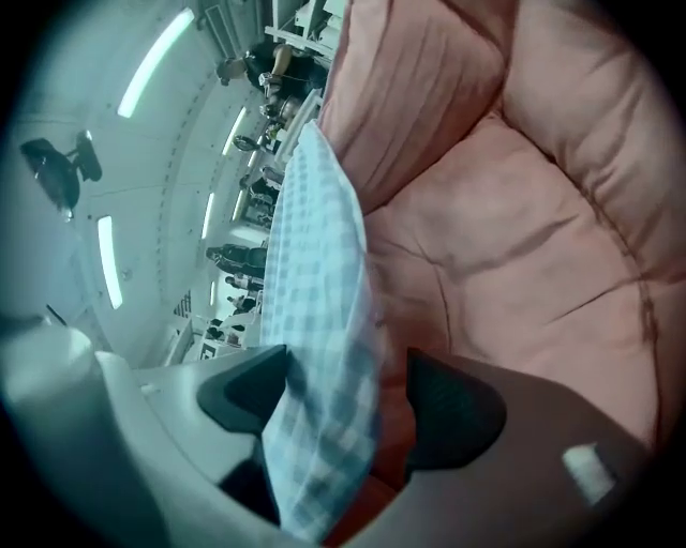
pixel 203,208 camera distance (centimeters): 320
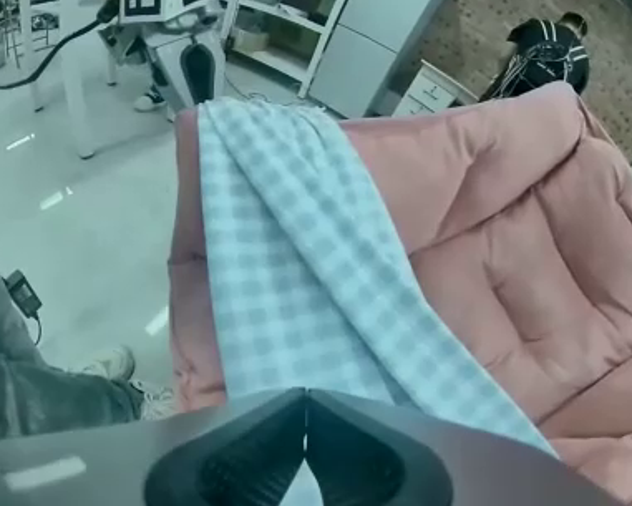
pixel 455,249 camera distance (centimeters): 41
